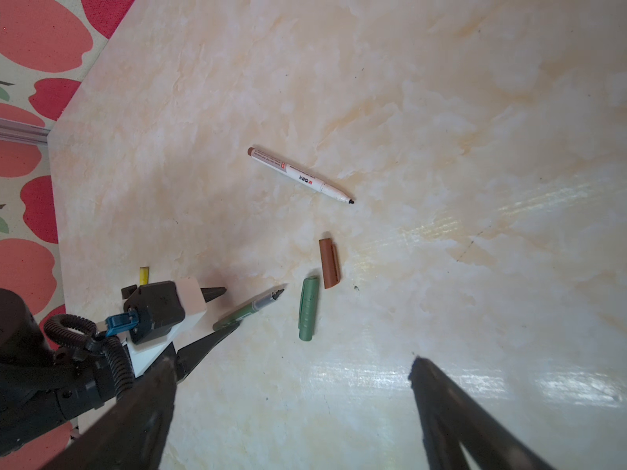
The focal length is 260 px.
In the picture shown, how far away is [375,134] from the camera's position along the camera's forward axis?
0.221 metres

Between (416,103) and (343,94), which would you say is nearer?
(416,103)

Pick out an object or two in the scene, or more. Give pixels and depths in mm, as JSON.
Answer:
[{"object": "brown cap", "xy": [329, 263], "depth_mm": 239}]

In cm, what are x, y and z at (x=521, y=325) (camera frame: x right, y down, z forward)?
(13.4, 5.4, 18.4)

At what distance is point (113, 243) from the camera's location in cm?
47.0

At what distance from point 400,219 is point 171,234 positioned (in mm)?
322

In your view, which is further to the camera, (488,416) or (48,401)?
(48,401)

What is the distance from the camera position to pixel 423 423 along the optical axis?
0.307 ft

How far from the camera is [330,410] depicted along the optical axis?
257 mm

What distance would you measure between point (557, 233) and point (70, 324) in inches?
14.69

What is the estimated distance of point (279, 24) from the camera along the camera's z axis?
0.858 feet

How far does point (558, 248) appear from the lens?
0.567ft

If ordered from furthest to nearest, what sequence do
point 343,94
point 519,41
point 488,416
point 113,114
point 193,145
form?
point 113,114, point 193,145, point 343,94, point 519,41, point 488,416

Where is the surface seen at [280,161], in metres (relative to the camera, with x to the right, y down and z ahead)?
(-0.034, -0.071, 0.263)

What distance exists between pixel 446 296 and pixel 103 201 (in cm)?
59.5

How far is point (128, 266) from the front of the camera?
443mm

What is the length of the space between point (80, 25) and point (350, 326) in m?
0.683

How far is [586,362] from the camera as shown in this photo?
0.561 feet
